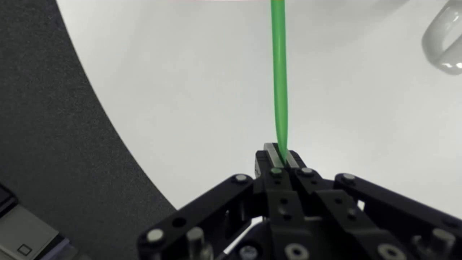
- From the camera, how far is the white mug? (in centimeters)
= 15.8
